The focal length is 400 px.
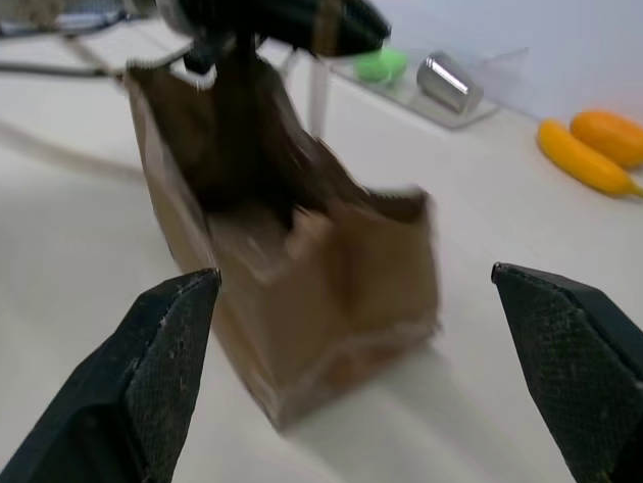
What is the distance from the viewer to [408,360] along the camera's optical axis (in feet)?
0.85

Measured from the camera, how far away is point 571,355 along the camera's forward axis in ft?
0.24

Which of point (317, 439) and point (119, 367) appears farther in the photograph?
point (317, 439)

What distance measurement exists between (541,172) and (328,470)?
1.579 feet

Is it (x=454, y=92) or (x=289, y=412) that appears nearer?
(x=289, y=412)

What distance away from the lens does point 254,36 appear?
24.0cm

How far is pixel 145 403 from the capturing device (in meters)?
0.06

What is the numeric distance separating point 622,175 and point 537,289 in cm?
54.0

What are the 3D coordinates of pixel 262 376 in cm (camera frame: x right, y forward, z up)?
(-3.0, 20.6, -6.9)

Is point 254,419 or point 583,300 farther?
point 254,419

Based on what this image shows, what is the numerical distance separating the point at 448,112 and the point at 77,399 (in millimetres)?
650

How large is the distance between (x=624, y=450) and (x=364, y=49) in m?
0.20

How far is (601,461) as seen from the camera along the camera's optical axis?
0.212 ft

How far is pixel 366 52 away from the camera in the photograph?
0.677 feet

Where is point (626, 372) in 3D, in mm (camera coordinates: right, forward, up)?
(46, 60, -20)

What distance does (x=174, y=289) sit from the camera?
0.08 meters

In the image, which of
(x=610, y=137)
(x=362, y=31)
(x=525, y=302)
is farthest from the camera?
(x=610, y=137)

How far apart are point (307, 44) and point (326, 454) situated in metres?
0.22

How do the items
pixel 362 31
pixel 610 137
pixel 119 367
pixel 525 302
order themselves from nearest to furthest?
pixel 119 367, pixel 525 302, pixel 362 31, pixel 610 137

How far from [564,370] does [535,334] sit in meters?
0.01

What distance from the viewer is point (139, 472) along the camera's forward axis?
0.06 meters

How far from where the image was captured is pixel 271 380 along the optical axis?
0.20 metres

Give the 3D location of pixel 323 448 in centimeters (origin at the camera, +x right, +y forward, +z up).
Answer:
(0.1, 21.8, -11.3)
